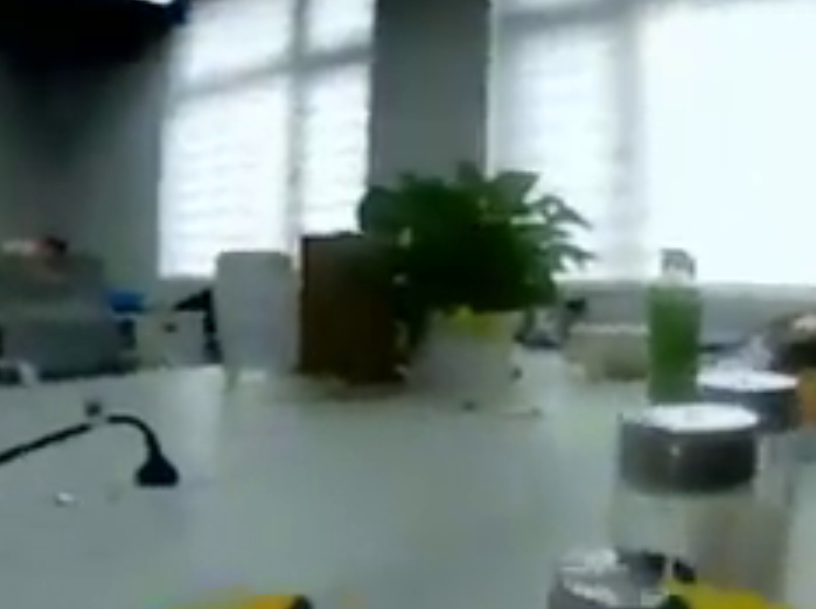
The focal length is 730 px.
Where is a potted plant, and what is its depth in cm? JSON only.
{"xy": [478, 250], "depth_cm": 110.6}
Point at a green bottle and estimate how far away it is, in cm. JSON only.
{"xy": [670, 306], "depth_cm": 81.2}
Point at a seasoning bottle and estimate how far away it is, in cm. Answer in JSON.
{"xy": [688, 460], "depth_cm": 24.8}
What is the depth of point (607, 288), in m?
2.778
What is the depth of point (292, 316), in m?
1.183
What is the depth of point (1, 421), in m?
0.697
